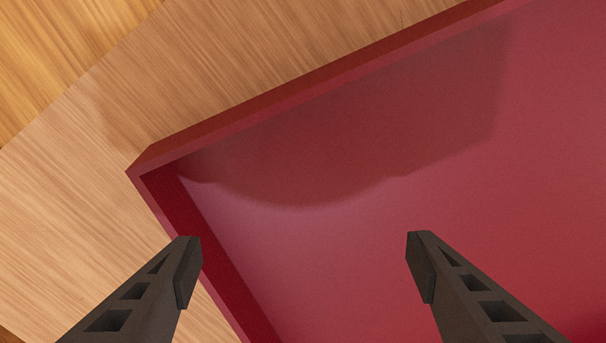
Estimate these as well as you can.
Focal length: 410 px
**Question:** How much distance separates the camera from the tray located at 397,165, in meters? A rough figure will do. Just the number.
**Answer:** 0.15

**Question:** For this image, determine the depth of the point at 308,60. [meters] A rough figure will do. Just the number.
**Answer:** 0.14

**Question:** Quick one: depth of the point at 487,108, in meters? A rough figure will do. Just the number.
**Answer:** 0.15

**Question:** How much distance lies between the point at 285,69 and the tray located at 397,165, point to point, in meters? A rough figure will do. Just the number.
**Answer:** 0.05

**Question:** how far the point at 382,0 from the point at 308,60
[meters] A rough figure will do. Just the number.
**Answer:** 0.03

